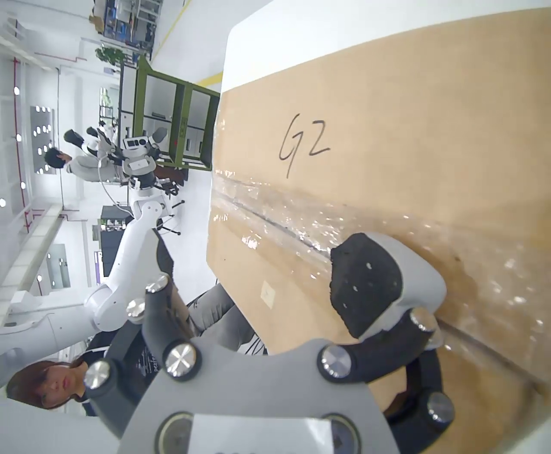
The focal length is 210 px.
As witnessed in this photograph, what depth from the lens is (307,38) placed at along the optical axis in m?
0.341

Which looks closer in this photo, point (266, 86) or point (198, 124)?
point (266, 86)

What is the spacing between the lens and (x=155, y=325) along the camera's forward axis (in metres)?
0.066

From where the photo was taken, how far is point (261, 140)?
18.4cm

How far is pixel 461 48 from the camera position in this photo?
0.233 ft

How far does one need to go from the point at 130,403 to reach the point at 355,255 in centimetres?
9.2

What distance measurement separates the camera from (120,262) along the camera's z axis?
1.723ft

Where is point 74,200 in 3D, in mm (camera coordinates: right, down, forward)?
(-5130, -456, 5205)

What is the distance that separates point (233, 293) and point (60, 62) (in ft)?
26.960

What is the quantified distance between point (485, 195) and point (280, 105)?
144 mm

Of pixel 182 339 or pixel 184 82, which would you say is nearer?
pixel 182 339

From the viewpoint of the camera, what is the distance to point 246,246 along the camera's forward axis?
0.716ft

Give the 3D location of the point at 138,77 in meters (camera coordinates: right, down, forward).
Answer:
(-0.865, -0.942, 1.307)

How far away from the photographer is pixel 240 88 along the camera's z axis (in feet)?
0.700

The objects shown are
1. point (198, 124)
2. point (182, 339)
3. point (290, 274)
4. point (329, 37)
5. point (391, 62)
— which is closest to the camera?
point (182, 339)

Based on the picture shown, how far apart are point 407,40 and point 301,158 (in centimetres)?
8.3

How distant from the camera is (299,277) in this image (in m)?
0.156

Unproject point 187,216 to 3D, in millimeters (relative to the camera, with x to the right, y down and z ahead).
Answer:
(-1200, -19, 3016)

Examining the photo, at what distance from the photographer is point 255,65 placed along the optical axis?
47.8cm

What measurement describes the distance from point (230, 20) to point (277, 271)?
8.681ft

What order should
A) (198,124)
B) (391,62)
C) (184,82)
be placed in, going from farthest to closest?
1. (198,124)
2. (184,82)
3. (391,62)

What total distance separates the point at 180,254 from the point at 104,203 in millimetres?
3857

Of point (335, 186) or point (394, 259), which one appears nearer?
point (394, 259)
